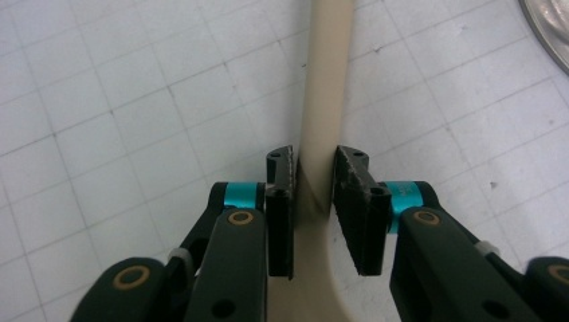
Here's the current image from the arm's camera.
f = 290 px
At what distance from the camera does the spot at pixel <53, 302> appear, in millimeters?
105
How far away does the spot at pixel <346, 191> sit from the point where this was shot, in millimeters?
83
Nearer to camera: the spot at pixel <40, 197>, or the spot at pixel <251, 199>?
spot at pixel <251, 199>
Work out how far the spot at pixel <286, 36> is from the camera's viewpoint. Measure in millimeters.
118
